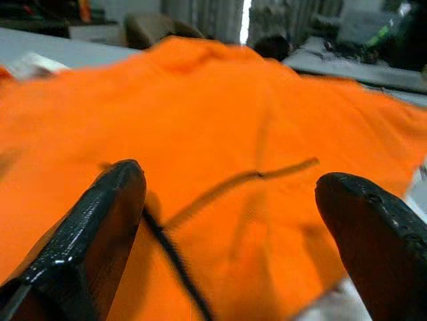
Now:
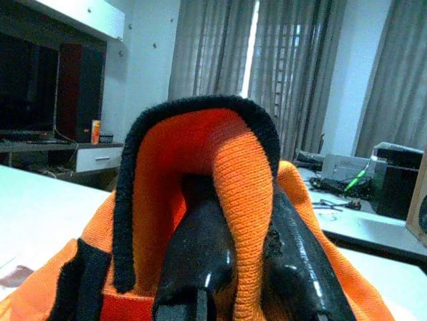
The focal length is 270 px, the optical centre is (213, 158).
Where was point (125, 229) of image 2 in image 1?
moved
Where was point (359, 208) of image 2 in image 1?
[375, 62]
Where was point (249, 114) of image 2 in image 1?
moved
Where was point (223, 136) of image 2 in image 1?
moved
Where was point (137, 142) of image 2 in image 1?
moved
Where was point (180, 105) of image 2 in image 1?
moved
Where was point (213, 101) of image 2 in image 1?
moved
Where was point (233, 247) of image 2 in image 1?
on the gripper
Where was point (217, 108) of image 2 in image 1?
moved
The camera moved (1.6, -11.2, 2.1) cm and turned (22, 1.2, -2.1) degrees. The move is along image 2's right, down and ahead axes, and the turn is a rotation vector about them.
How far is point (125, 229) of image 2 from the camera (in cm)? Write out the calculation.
In image 1: it moved, so can't triangulate
Depth ≈ 7.2 cm
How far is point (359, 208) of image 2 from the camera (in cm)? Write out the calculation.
In image 1: (375, 62)
Lens distortion: small
With the camera's turn undone = (375, 62) rotated by (-22, -1.2, 2.1) degrees = (360, 175)
Disparity in y = 175 − 208 = -33 px
Pixels from centre = 175 − 158 = 17 px
Depth = (focal length × move down − pixels from centre × move ahead) ÷ disparity = (270 × (-11.2) − 17 × 2.1) ÷ (-33) = (-3024 − 35.7) ÷ (-33) = -3059.7 ÷ (-33) = 92.7 cm
